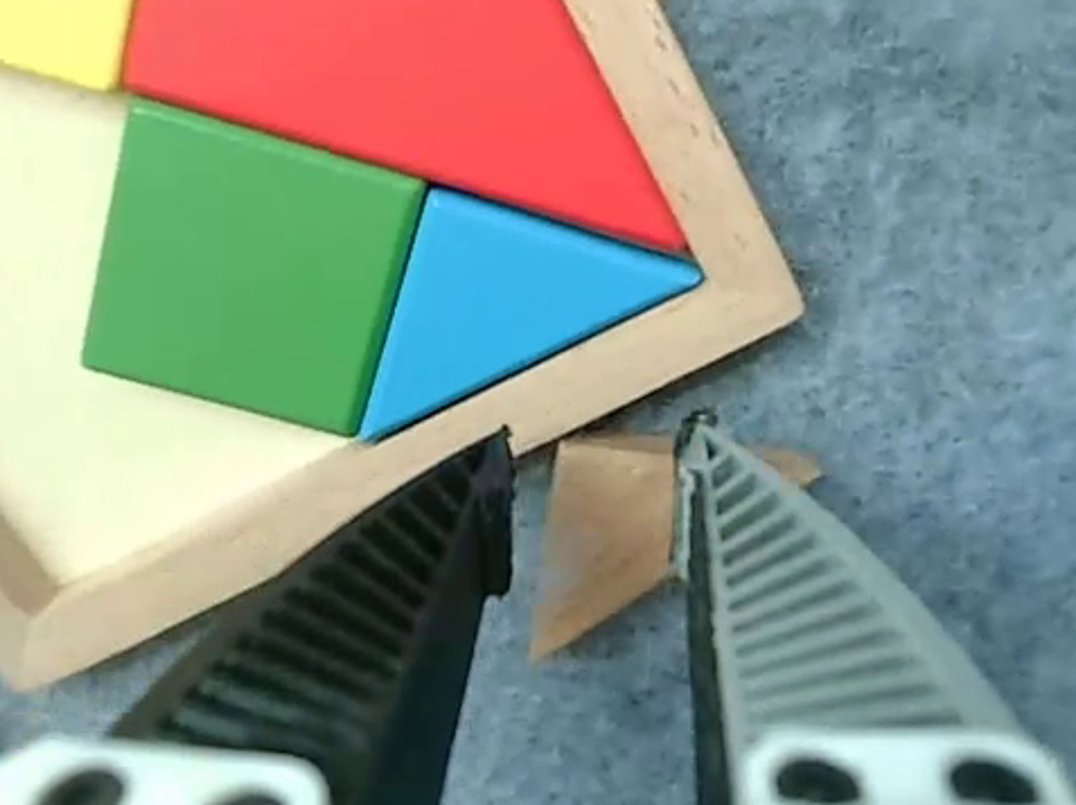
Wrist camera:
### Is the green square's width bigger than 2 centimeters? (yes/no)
yes

